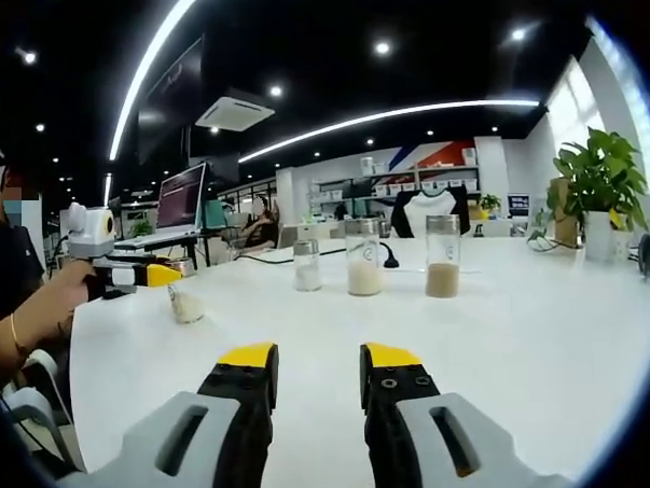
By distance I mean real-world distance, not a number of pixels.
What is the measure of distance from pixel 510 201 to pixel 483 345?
3.141m

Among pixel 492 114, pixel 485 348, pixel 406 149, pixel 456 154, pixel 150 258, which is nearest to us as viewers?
pixel 485 348

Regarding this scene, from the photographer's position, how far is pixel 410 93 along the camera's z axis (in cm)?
299.1

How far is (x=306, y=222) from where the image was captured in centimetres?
410.1

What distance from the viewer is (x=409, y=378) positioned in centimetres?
7.2

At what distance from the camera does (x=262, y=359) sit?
88 mm

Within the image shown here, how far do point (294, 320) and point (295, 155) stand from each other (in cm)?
581.1

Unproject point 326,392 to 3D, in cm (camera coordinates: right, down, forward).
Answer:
(0.2, 11.4, 14.8)

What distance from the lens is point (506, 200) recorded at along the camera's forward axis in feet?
11.642

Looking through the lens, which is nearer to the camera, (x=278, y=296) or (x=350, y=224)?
(x=350, y=224)

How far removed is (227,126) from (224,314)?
3.722 meters

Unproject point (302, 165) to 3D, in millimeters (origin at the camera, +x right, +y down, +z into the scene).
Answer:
(-589, -2074, 5736)

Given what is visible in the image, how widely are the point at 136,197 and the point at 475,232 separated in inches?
284.87

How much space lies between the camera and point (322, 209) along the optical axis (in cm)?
571.7

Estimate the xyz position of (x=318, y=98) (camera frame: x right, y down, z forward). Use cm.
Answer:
(-9.1, -239.1, 319.5)

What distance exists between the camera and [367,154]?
5.316 m

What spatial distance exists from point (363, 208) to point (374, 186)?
4.873ft

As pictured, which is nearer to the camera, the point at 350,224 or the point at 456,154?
the point at 350,224

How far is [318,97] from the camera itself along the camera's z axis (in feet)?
10.355

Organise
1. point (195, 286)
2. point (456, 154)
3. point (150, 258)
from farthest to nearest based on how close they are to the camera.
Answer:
point (456, 154) > point (195, 286) > point (150, 258)

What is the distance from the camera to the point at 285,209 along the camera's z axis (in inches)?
224.13

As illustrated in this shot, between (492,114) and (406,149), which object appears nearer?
(492,114)

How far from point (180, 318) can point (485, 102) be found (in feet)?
13.356
